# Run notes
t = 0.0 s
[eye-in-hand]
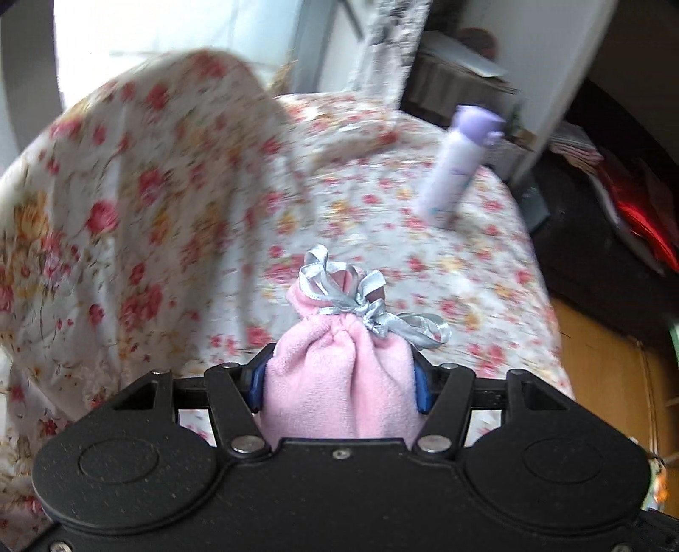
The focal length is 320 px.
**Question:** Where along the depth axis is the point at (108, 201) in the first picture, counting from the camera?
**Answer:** The camera is 16 centimetres from the point at (108, 201) in the first picture.

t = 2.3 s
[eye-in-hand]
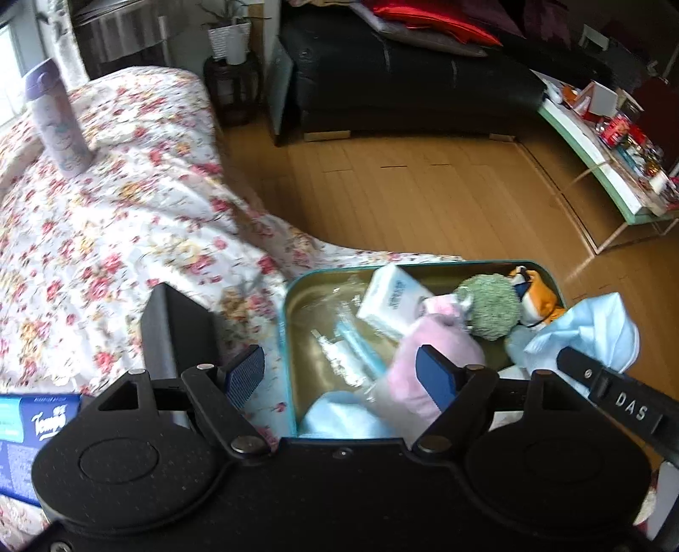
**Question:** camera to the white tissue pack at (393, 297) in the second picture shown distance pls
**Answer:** Around 25 centimetres.

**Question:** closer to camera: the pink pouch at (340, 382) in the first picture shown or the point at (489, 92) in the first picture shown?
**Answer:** The pink pouch at (340, 382) in the first picture shown, I think.

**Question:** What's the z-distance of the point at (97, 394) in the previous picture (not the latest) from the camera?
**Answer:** Roughly 15 centimetres.

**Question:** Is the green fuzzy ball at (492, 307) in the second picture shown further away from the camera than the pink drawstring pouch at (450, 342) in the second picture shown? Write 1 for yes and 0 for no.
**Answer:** 1

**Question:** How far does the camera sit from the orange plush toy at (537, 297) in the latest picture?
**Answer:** It's roughly 27 centimetres from the lens.

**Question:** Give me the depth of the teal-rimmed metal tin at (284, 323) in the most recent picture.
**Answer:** It's 24 centimetres away.

